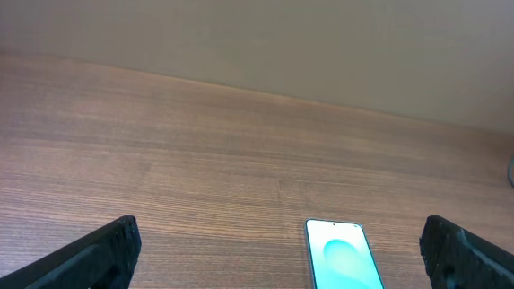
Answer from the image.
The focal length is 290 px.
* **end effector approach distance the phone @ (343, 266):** 5.0 inches
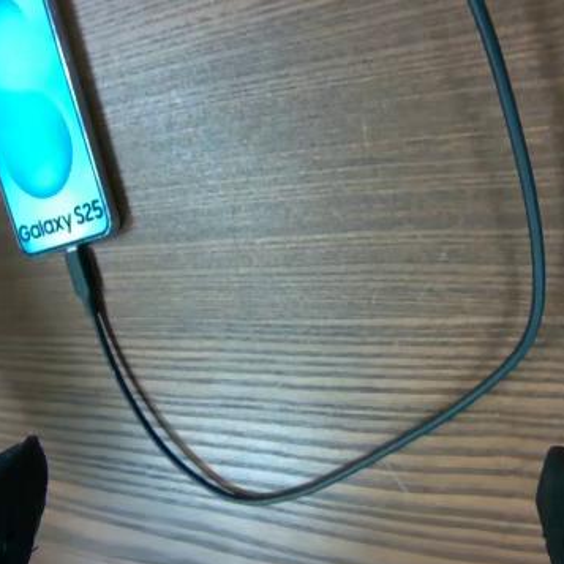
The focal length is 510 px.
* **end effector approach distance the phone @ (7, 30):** 7.6 inches
